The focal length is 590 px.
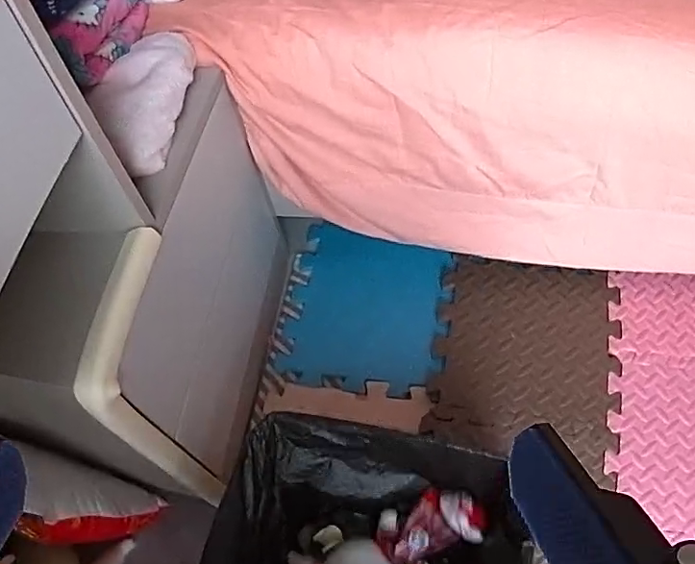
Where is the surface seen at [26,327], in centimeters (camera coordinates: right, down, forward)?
(-31.1, 4.6, 51.3)

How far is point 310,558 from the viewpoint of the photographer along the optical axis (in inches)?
27.55

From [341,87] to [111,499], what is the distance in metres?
0.616

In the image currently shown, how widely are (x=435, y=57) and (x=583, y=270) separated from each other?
1.529 ft

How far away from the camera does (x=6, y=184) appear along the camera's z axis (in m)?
0.358

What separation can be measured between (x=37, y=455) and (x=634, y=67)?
0.875 meters

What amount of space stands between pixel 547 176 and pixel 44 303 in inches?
24.89

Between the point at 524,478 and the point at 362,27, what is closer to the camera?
the point at 524,478

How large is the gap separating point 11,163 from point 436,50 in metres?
0.490

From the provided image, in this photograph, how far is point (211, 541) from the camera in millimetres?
570

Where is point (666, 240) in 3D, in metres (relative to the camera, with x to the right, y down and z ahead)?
(0.486, -0.059, 0.798)

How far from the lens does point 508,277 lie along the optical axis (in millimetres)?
948

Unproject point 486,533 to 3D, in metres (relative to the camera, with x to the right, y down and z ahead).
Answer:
(0.161, 0.277, 0.601)

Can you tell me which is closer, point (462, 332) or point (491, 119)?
point (491, 119)

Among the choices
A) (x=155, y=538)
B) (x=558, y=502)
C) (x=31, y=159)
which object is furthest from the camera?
(x=155, y=538)

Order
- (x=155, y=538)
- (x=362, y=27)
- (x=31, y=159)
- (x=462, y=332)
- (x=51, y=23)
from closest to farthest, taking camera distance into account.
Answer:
1. (x=31, y=159)
2. (x=51, y=23)
3. (x=362, y=27)
4. (x=155, y=538)
5. (x=462, y=332)

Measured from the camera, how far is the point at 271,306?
95.7cm

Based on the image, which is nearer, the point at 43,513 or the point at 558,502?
the point at 558,502

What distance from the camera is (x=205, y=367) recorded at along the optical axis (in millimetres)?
712

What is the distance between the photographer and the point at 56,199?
0.522m

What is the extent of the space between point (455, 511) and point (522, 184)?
42.9 centimetres

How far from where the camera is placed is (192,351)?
2.207 feet

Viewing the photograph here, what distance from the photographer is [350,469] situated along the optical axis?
0.652 meters
